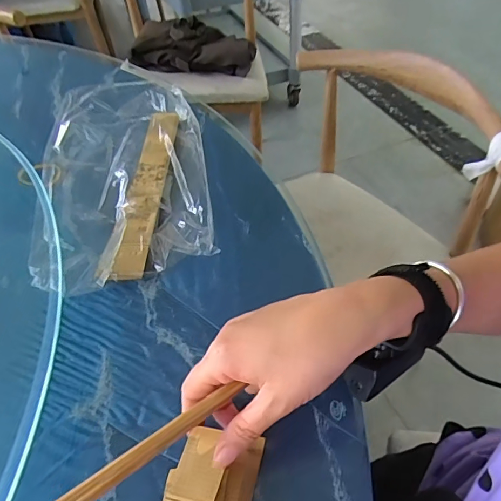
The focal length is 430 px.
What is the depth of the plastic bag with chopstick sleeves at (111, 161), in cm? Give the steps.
Edge pixels: (116, 69), (116, 281)
Physical size ≈ 23.5 cm
Apparent size = 281 − 69 = 212 px
Distance from the camera = focal length × physical size / apparent size = 430 × 23.5 / 212 = 47.7 cm
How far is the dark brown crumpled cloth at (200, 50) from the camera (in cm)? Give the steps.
Edge pixels: (134, 41), (256, 48)
Physical size ≈ 37.1 cm
Apparent size = √((256 − 134)² + (48 − 41)²) = 122 px
Distance from the camera = focal length × physical size / apparent size = 430 × 37.1 / 122 = 130.8 cm
